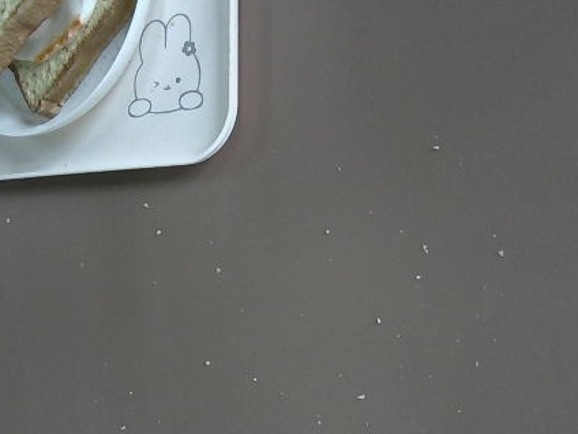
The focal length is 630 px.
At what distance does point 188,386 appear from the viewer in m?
0.383

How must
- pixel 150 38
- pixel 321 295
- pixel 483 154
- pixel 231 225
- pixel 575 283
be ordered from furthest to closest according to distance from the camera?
pixel 150 38 → pixel 231 225 → pixel 321 295 → pixel 483 154 → pixel 575 283

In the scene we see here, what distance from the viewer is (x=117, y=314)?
16.22 inches

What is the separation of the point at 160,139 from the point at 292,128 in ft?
0.313

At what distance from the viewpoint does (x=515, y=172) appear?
302 mm

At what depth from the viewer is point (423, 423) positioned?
0.317 meters

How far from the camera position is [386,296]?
32.8 centimetres

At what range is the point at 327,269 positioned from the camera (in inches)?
13.56

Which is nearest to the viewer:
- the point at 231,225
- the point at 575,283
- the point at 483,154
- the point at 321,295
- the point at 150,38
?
the point at 575,283

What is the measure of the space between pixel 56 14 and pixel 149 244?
0.545 feet

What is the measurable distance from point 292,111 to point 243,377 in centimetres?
15.5

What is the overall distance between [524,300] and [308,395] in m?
0.124

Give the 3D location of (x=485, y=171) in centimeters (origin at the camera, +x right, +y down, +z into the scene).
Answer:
(9.5, -2.2, 30.8)

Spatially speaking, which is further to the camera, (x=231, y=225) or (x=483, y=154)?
(x=231, y=225)

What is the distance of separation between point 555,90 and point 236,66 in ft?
0.569

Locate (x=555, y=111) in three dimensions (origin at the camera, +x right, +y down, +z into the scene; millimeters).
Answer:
(123, -49, 295)

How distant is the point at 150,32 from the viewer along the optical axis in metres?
0.412

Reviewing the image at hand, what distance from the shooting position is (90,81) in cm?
43.4

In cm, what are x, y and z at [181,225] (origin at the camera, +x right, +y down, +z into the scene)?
(-6.7, 0.5, 39.1)

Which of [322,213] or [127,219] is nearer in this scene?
[322,213]

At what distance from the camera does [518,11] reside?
30.4 cm

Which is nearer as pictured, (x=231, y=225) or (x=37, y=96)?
(x=231, y=225)

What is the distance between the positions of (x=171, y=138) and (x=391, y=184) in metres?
0.149
